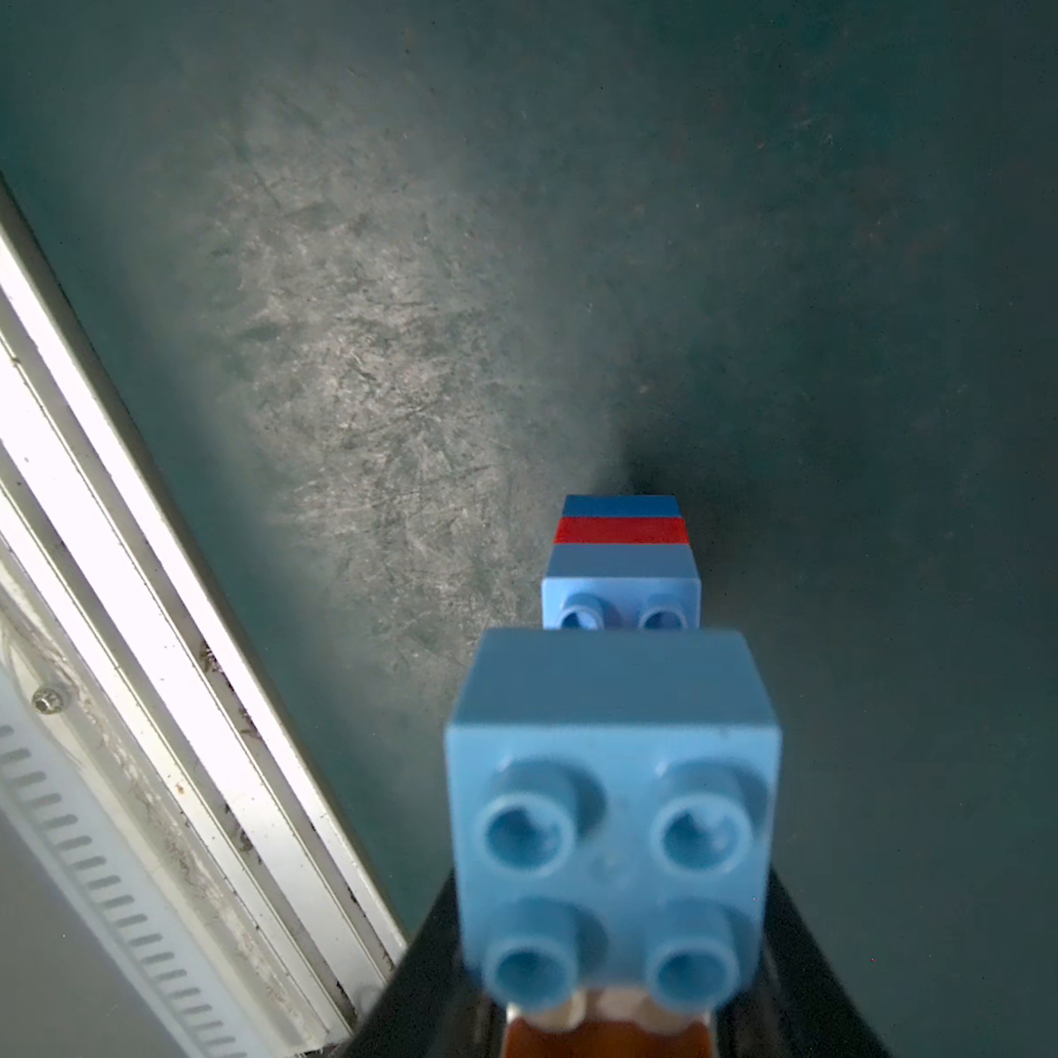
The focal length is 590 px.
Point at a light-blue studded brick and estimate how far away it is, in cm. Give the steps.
Location: (611, 736)
Endpoints: (451, 819), (772, 822)
Apparent size = √((772 - 451)² + (822 - 819)²) = 321 px
Real size ≈ 3.1 cm
Depth = focal length × real size / apparent size = 590 × 3.1 / 321 = 5.7 cm
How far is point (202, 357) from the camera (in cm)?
19.8
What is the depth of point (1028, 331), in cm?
18.9
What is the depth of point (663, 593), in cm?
11.4
